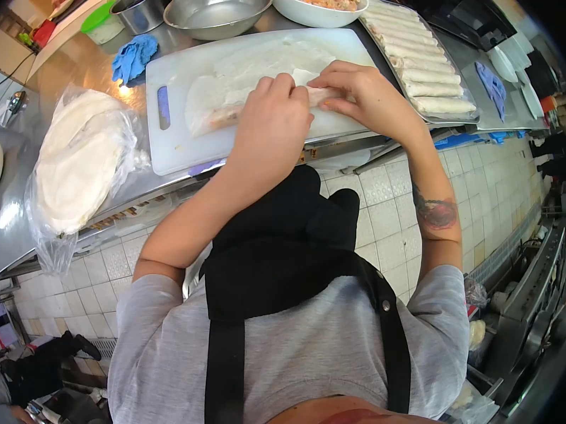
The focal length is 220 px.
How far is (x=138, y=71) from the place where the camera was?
24.1 cm

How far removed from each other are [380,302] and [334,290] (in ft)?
0.196

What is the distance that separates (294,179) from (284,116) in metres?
0.436

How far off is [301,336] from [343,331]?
4.6cm

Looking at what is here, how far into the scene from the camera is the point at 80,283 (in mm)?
1056

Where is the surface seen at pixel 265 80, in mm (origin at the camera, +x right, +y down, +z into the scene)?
(-15, -141, 202)

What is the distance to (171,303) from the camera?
8.09 inches

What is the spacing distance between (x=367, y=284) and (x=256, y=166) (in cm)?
17.9

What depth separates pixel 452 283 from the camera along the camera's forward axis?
8.26 inches

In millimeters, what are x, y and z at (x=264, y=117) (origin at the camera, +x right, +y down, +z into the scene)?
(-16, -87, 186)

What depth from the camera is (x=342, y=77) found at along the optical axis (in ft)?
0.674

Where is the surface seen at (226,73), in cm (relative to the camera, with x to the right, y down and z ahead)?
(-7.5, -19.8, 25.5)

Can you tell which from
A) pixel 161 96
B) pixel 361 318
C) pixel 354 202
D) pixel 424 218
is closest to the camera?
pixel 361 318

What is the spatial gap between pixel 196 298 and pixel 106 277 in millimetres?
1344

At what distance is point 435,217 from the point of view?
266mm

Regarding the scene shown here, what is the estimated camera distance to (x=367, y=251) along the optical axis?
120.6 cm

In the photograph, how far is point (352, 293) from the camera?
223 mm

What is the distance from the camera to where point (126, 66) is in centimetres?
22.5

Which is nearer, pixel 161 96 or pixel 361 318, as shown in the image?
pixel 361 318

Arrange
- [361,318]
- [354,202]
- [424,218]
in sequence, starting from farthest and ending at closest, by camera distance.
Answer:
[354,202], [424,218], [361,318]

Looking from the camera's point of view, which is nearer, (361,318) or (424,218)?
(361,318)

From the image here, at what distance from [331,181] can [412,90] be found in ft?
2.851
